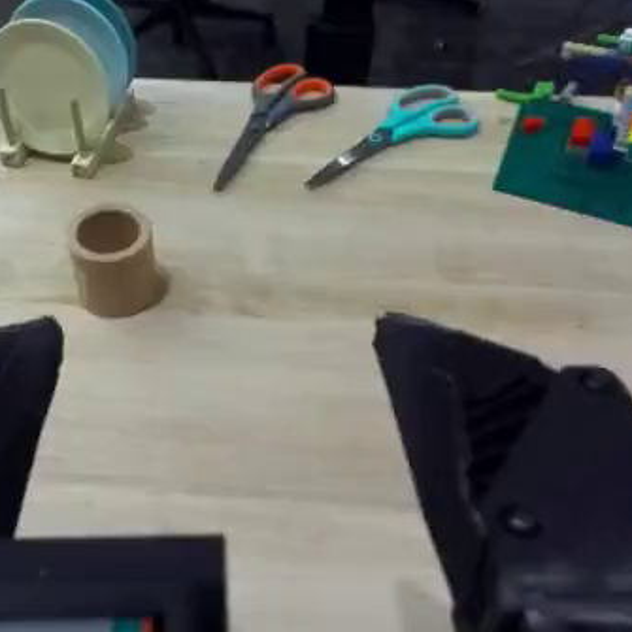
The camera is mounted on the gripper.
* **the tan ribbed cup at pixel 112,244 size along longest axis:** 7.7 cm
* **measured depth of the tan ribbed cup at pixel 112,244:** 50.3 cm
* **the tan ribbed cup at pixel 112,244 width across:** 5.4 cm
